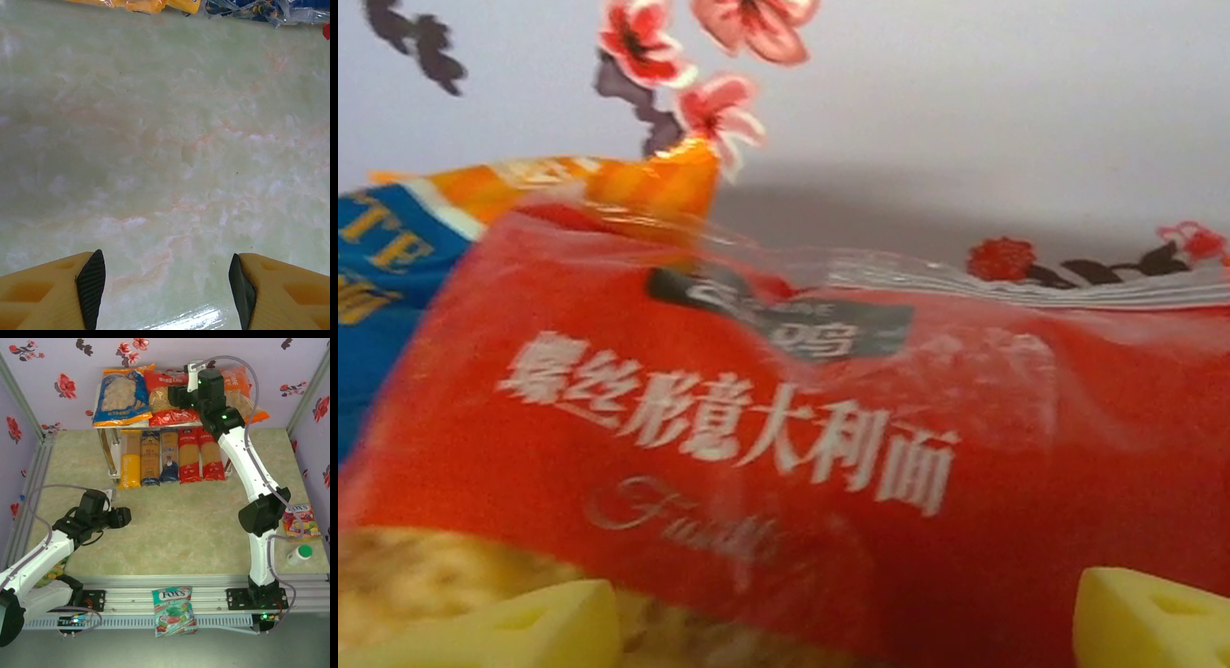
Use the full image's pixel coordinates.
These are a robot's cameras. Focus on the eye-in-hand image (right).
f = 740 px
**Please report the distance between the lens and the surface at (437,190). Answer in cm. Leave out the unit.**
19.1

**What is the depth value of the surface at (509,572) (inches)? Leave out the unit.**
4.2

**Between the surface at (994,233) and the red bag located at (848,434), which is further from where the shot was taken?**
surface at (994,233)

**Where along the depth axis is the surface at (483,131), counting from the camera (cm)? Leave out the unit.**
41.1

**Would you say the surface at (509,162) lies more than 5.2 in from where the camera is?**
Yes.

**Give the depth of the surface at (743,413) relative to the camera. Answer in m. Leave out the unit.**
0.114

